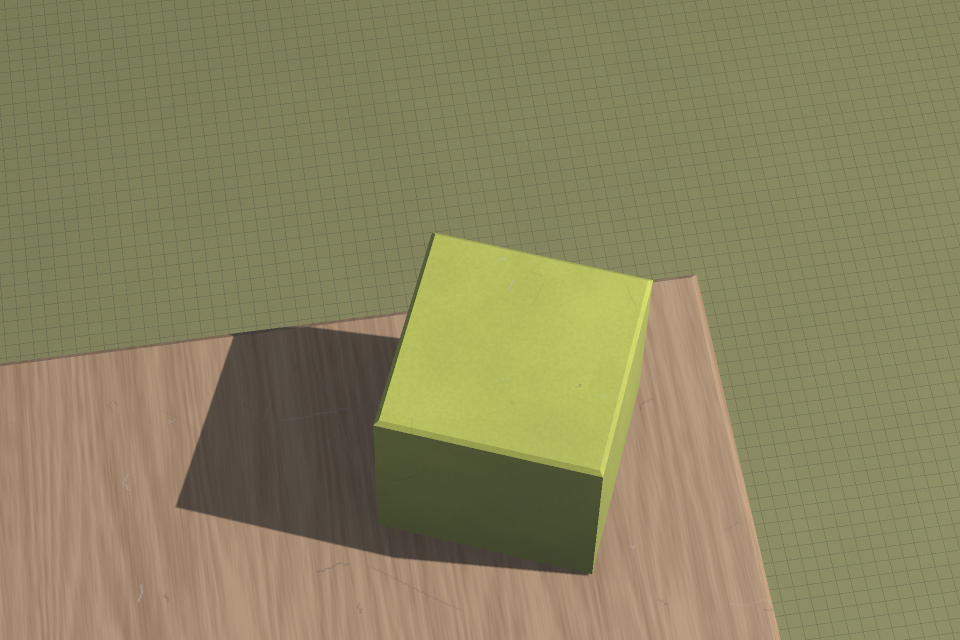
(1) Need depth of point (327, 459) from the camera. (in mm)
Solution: 660 mm
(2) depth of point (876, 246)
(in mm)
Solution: 1663 mm
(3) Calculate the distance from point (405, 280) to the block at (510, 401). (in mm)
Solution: 1040 mm
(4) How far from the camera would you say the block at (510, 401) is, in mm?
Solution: 609 mm
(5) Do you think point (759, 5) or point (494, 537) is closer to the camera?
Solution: point (494, 537)
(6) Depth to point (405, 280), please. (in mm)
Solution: 1647 mm
